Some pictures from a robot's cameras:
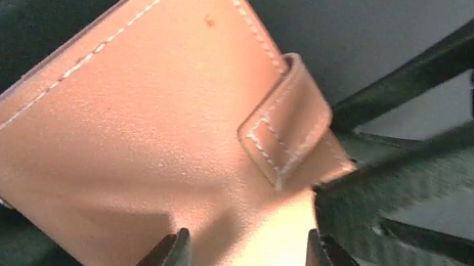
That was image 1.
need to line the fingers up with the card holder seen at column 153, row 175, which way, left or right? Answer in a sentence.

Relative to the end effector, the card holder seen at column 153, row 175 falls on the left.

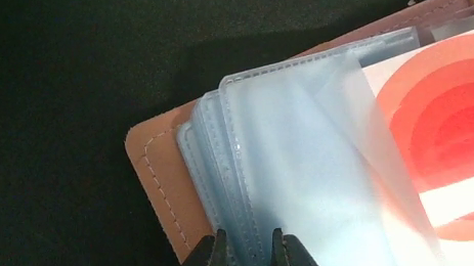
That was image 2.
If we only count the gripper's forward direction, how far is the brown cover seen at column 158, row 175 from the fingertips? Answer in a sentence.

The axial distance from the jaws to the brown cover seen at column 158, row 175 is 0.006 meters.

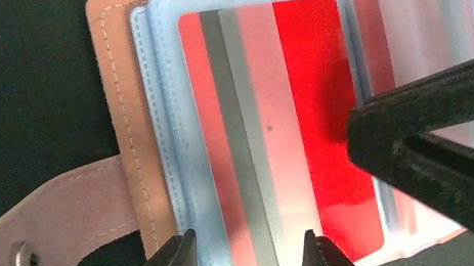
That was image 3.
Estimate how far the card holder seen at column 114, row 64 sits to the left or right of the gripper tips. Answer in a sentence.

In the left-right direction, the card holder seen at column 114, row 64 is displaced from the claw by 0.040 meters to the left.

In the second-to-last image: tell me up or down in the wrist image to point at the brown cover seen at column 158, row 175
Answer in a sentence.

In the camera picture, the vertical way to aim at the brown cover seen at column 158, row 175 is up.

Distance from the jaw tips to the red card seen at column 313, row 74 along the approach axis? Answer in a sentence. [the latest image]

The axial distance from the jaws to the red card seen at column 313, row 74 is 0.051 meters.

